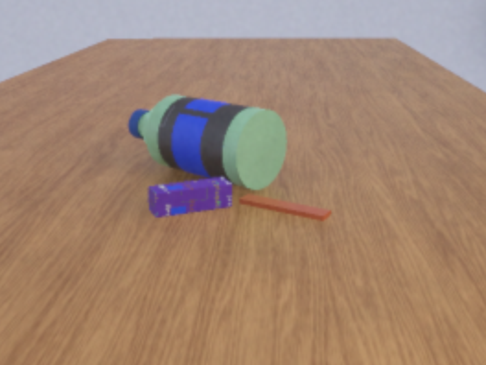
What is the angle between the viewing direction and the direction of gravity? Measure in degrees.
72
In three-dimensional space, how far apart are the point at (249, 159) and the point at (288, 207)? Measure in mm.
60
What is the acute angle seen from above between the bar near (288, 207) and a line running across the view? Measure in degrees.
31
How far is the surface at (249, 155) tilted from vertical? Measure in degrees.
0
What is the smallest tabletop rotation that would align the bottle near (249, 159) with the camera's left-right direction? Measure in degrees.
40
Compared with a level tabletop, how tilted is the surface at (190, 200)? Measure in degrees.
89
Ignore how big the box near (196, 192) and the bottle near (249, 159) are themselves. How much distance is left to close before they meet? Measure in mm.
12
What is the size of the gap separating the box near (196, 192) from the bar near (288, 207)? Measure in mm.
9
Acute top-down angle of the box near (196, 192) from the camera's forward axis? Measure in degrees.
66
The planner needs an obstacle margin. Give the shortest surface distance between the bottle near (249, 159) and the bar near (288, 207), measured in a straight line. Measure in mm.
10
